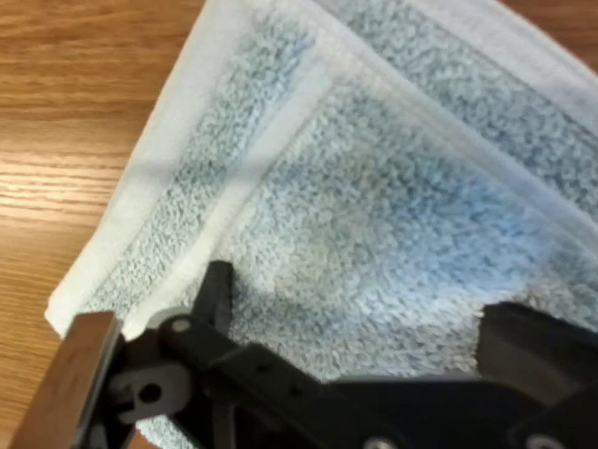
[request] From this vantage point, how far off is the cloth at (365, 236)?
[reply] 13.4 centimetres
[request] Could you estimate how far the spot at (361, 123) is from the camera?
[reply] 12.6 centimetres
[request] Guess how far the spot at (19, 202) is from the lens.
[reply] 18.6 centimetres
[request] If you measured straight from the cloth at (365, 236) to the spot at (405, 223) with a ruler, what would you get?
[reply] 1.2 centimetres
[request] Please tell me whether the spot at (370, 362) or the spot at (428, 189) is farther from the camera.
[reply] the spot at (370, 362)
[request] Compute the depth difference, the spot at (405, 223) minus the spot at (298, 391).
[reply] 4.6 centimetres
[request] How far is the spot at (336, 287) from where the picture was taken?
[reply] 14.1 centimetres
